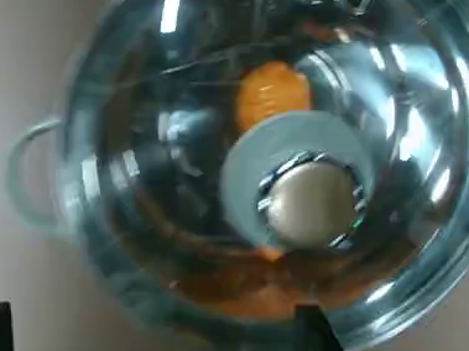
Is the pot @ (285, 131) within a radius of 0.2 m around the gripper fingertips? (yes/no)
yes

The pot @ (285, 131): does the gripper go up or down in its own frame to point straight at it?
up

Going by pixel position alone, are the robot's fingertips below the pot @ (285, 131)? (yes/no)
yes

